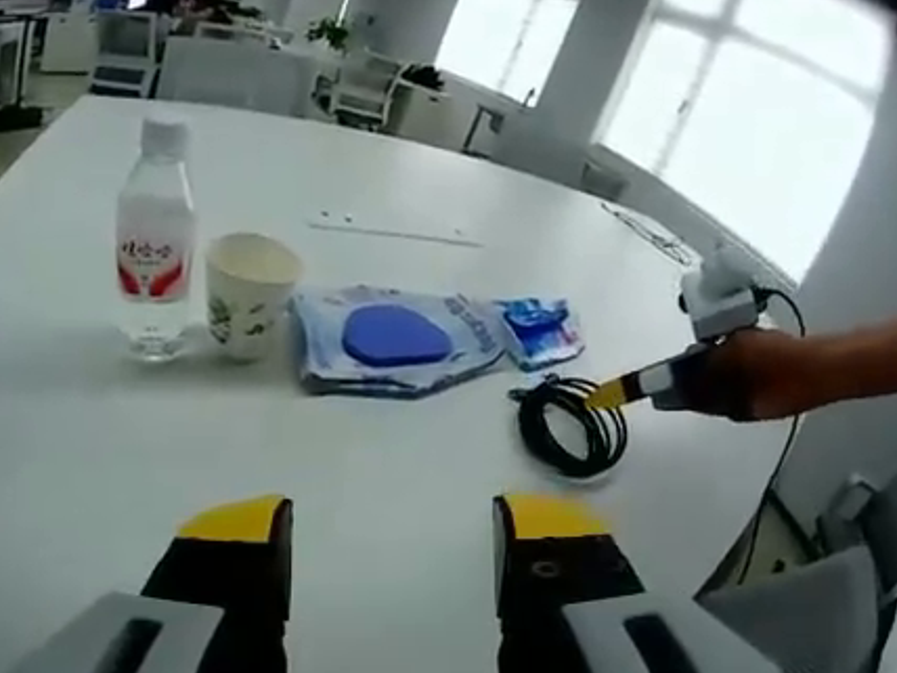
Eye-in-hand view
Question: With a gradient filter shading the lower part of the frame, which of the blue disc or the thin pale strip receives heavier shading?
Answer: the blue disc

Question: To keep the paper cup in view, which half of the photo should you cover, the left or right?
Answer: right

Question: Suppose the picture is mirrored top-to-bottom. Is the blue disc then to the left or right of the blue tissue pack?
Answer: left

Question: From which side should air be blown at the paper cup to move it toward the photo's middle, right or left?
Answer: left

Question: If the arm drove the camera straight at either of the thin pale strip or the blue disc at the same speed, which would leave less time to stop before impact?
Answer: the blue disc

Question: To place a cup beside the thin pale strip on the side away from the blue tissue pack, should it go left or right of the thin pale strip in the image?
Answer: left

